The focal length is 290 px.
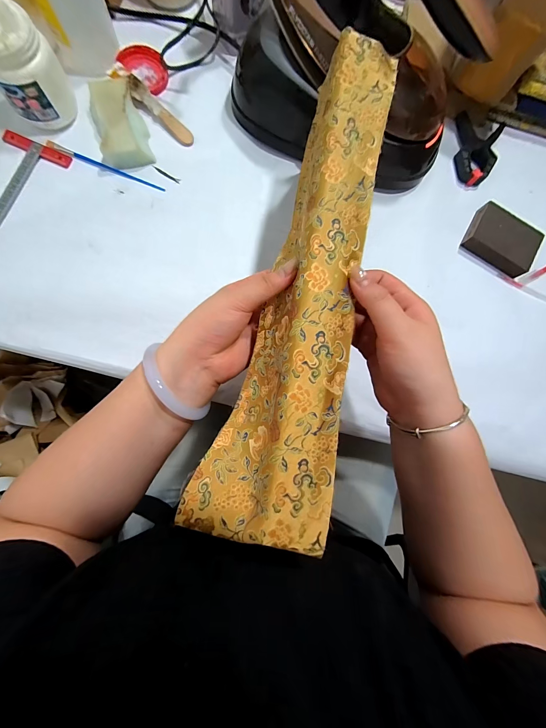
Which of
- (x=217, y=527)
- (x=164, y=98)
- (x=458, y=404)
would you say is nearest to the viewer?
(x=217, y=527)

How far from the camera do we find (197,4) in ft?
1.473

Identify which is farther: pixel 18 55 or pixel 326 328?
pixel 18 55

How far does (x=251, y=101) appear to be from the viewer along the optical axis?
1.342ft

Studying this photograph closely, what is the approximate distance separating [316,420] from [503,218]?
45.1 cm

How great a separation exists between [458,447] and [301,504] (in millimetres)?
139

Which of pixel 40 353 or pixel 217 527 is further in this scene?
pixel 40 353

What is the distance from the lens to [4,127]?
38.8cm

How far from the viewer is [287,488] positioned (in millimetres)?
211

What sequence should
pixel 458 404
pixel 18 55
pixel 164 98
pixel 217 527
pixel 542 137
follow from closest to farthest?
pixel 217 527 → pixel 458 404 → pixel 18 55 → pixel 164 98 → pixel 542 137

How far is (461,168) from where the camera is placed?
44.9 cm

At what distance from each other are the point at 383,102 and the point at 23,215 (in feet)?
1.422

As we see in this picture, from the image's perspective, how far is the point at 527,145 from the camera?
1.536 feet

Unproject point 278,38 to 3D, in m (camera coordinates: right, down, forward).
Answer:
(0.007, -0.379, 0.341)

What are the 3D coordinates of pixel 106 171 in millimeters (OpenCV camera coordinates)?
(-227, -261, 398)

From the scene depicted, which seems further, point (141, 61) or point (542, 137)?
point (542, 137)

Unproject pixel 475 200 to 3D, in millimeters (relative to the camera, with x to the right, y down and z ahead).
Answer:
(316, -255, 457)

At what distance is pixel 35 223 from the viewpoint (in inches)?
14.73

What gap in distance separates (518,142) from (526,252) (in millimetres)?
196

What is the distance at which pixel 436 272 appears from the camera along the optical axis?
456 millimetres

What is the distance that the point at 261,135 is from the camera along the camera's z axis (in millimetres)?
427

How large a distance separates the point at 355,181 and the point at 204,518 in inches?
11.71

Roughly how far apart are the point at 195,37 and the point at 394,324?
539 millimetres
